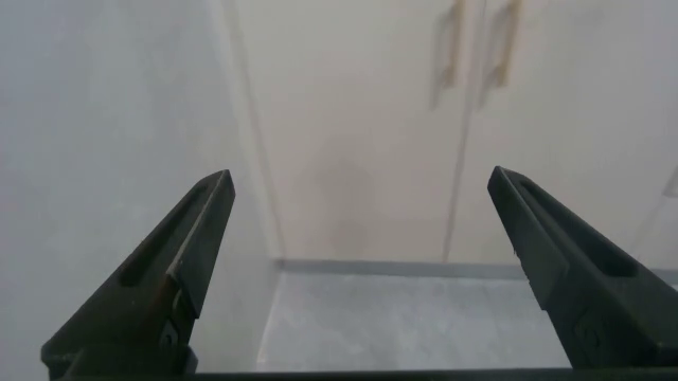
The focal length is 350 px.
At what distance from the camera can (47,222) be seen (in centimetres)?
31.7

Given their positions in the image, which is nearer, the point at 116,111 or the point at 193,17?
the point at 116,111

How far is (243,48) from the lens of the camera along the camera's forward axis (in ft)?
1.968

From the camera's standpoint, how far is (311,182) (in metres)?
0.750

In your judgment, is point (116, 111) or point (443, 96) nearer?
point (116, 111)

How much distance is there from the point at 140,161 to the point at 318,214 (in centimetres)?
42.5

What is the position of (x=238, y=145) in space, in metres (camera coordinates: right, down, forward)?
(-0.198, -0.103, 0.695)

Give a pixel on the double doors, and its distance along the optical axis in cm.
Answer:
(360, 106), 64.1 cm

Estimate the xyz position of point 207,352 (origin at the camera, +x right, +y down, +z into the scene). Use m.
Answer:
(-0.225, 0.272, 0.594)

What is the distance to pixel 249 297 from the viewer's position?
0.767 m

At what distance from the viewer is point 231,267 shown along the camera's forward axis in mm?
685

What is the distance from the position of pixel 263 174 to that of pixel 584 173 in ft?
2.162

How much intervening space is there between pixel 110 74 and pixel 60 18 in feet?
0.240

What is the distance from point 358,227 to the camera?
816 mm

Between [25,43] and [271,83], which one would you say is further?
[271,83]

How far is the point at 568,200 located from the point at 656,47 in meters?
0.308

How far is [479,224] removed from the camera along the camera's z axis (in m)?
0.785

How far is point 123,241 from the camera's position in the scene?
0.413 metres
